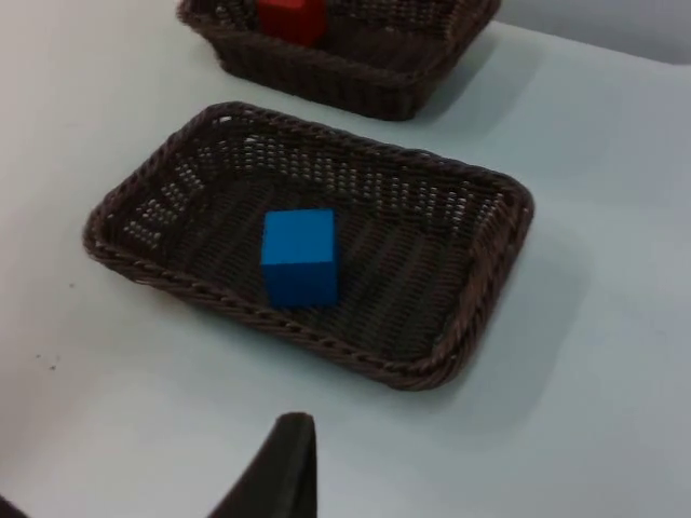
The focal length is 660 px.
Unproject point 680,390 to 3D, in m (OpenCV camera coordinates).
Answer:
(0.221, 0.074, 0.435)

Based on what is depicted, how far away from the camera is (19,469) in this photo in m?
0.421

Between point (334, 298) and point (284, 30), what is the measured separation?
0.341 metres

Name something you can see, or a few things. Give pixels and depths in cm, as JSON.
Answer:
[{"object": "blue cube", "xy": [299, 258], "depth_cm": 44.4}]

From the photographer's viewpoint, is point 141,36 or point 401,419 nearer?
point 401,419

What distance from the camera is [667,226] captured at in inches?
20.94

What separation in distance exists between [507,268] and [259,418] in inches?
7.53

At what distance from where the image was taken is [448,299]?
0.477m

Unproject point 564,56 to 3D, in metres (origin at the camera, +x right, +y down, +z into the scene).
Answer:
(0.232, -0.233, 0.699)

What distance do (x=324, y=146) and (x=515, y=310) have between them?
198mm

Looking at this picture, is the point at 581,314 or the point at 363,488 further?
the point at 581,314

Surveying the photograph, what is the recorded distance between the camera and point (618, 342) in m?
0.462

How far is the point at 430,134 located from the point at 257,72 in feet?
0.624

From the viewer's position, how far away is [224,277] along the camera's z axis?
1.645 ft

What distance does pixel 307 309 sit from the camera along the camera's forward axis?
0.480 m

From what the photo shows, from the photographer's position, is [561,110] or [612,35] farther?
[612,35]

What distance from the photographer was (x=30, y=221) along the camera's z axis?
1.879 ft

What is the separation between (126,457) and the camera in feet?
1.390
